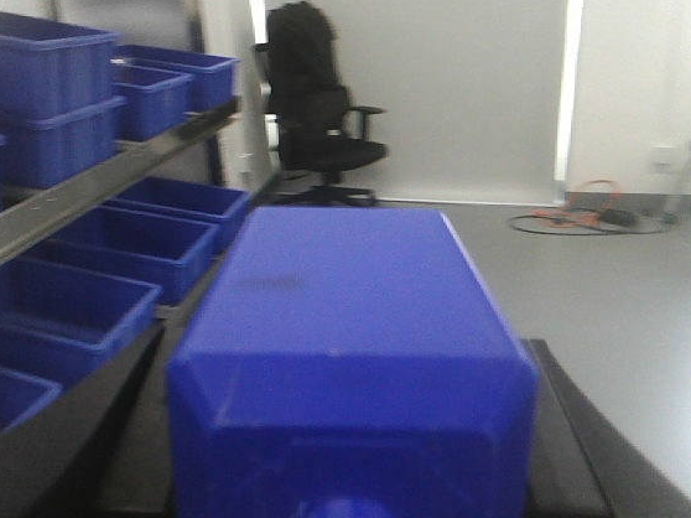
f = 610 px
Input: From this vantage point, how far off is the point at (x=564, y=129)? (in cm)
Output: Roughly 316.1 cm from the viewpoint.
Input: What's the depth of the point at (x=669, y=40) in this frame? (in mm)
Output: Approximately 2921 mm.
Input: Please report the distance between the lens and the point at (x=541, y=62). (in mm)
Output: 3079 mm, roughly.
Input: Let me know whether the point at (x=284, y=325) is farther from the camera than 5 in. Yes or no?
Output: No
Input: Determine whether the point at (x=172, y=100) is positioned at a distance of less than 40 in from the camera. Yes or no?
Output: No
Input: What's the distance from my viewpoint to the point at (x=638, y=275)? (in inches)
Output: I'd say 99.3 in.
